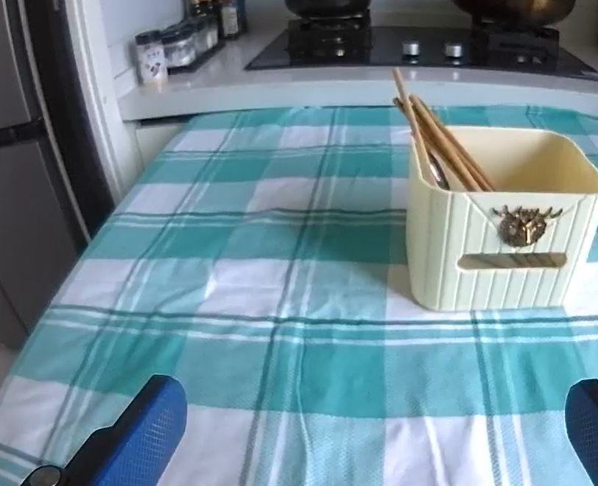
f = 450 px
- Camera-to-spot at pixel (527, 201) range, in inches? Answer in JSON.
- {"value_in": 12.1}
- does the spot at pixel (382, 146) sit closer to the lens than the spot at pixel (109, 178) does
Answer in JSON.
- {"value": true}
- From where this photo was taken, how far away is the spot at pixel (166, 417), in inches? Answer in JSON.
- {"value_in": 4.2}
